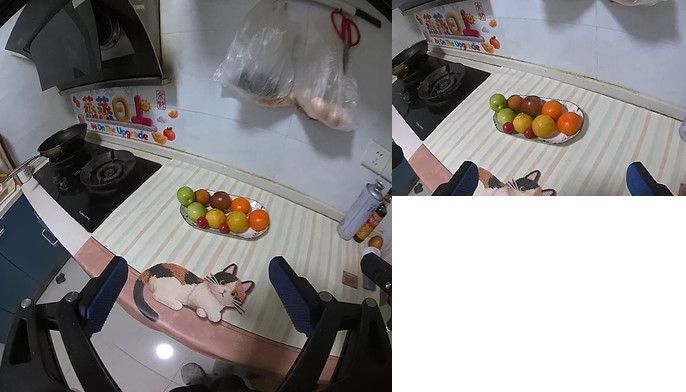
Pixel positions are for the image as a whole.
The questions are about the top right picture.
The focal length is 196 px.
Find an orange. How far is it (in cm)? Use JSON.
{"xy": [569, 123], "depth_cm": 48.5}
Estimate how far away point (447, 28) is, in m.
0.840
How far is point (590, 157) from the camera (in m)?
0.471
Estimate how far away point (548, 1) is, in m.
0.481
